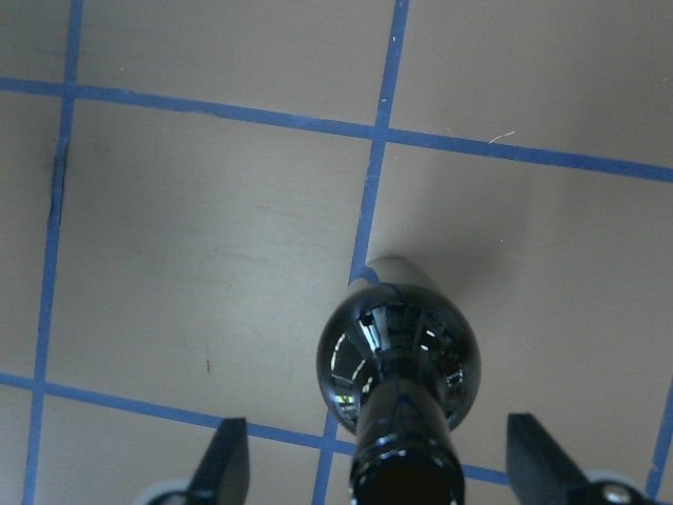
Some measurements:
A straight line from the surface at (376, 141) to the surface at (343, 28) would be 0.084 m long.
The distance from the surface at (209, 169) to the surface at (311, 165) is 0.078 m.
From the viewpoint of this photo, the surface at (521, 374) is 0.358 m away.
